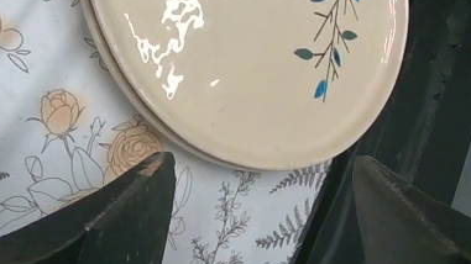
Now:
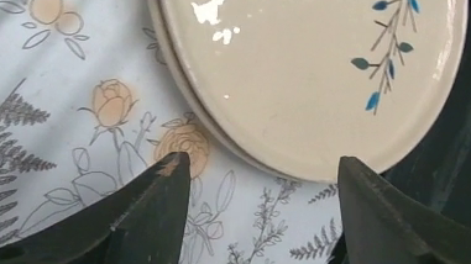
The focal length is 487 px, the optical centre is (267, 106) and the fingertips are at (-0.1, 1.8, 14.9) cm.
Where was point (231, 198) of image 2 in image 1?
[190, 193]
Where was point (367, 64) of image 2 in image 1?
[311, 54]
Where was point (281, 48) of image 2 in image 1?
[221, 46]
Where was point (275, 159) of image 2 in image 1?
[230, 153]
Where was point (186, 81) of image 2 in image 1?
[128, 85]
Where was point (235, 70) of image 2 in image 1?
[177, 71]
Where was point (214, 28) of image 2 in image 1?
[151, 33]
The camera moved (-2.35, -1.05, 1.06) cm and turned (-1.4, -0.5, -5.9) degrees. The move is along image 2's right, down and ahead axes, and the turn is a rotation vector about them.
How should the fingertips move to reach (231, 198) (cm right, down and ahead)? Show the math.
Match in image 1: (190, 193)
Lens distortion: small
With the camera's turn undone = (190, 193) rotated by (1.4, 0.5, 5.9) degrees = (187, 173)
Disparity in x = 187 - 231 = -44 px
Pixels from centre = 187 - 267 = -80 px
Depth = (focal length * move right - pixels from centre * move ahead) / disparity = (487 * (-2.35) - (-80) * 1.06) / (-44) = (-1144.45 - (-84.8)) / (-44) = -1059.65 / (-44) = 24.1 cm
Right of the camera = (x - centre x) * depth / focal length = (231 - 267) * 24.1 / 487 = -1.8 cm
Down from the camera = (y - centre y) * depth / focal length = (198 - 106) * 24.1 / 487 = 4.6 cm
Offset = (right, down, depth) - fingertips = (-1.8, 4.6, 24.1) - (-0.1, 1.8, 14.9) = (-1.7, 2.8, 9.2) cm
Would closing now pinch that exact spot? no
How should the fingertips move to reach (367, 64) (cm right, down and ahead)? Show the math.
Match in image 1: (311, 54)
Lens distortion: small
With the camera's turn undone = (311, 54) rotated by (1.4, 0.5, 5.9) degrees = (321, 47)
Disparity in x = 321 - 367 = -46 px
Pixels from centre = 321 - 267 = 54 px
Depth = (focal length * move right - pixels from centre * move ahead) / disparity = (487 * (-2.35) - 54 * 1.06) / (-46) = (-1144.45 - 57.24) / (-46) = -1201.69 / (-46) = 26.1 cm
Right of the camera = (x - centre x) * depth / focal length = (367 - 267) * 26.1 / 487 = 5.4 cm
Down from the camera = (y - centre y) * depth / focal length = (64 - 106) * 26.1 / 487 = -2.3 cm
Offset = (right, down, depth) - fingertips = (5.4, -2.3, 26.1) - (-0.1, 1.8, 14.9) = (5.5, -4.1, 11.2) cm
Would closing now pinch that exact spot? no
